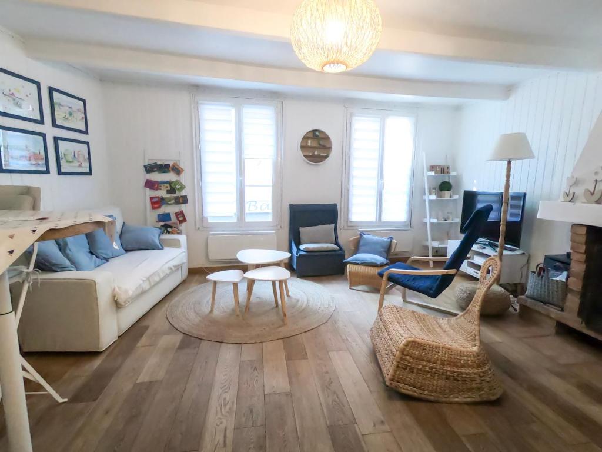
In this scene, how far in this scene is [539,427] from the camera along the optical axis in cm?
156

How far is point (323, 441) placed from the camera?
1472 mm

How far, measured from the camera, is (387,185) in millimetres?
4574

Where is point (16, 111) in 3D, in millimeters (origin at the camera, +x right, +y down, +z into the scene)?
(-2480, -996, 2531)

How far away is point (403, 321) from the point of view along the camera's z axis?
2.04 metres

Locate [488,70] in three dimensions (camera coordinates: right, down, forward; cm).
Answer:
(211, -174, 327)

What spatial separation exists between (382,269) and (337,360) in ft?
4.71

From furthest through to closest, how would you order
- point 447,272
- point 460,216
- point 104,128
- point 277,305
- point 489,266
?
point 460,216, point 104,128, point 277,305, point 447,272, point 489,266

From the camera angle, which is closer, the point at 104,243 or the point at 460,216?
the point at 104,243

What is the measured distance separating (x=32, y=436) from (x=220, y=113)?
3582 millimetres

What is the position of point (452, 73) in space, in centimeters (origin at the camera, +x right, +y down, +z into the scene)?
(176, -176, 337)

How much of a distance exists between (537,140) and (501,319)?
215 centimetres

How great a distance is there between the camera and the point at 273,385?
1861mm

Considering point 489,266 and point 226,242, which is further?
point 226,242

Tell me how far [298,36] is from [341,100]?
2.73 m

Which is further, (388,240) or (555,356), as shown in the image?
(388,240)

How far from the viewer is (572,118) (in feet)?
9.88

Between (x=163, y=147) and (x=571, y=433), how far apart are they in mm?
4541

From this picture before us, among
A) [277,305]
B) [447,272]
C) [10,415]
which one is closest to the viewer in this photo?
[10,415]

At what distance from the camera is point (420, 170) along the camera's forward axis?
4.63 meters

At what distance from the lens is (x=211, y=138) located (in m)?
3.96

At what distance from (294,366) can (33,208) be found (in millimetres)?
1968

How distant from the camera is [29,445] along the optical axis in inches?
48.5
